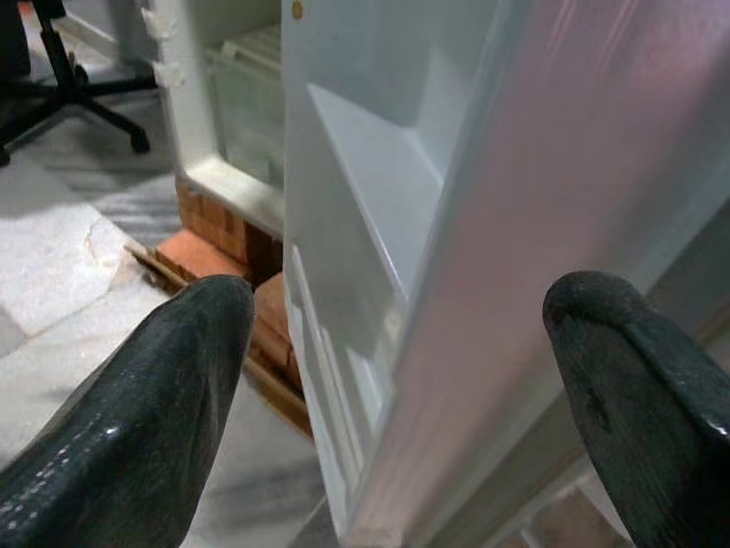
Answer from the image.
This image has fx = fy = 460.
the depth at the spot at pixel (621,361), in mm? Maybe 72 millimetres.
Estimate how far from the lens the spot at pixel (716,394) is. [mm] About 60 millimetres from the camera.
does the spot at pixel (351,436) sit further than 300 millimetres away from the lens Yes
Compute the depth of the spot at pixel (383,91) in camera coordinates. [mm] Roughly 387 millimetres.
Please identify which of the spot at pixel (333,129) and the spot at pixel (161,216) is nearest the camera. I'd say the spot at pixel (333,129).
